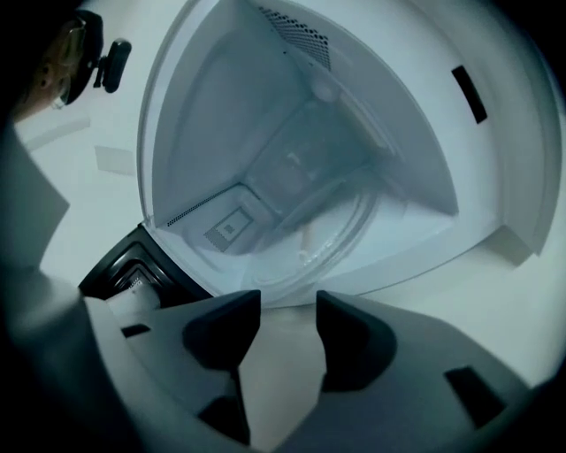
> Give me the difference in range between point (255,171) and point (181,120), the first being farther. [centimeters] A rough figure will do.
In this image, point (255,171) is behind point (181,120) by roughly 26 centimeters.
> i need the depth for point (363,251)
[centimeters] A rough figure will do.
As far as I can tell, point (363,251) is 9 centimeters from the camera.
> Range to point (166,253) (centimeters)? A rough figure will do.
Relative to the camera, point (166,253) sits at a depth of 17 centimeters.
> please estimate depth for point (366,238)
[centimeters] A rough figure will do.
Point (366,238) lies at roughly 9 centimeters from the camera.
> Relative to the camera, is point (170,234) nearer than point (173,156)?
No
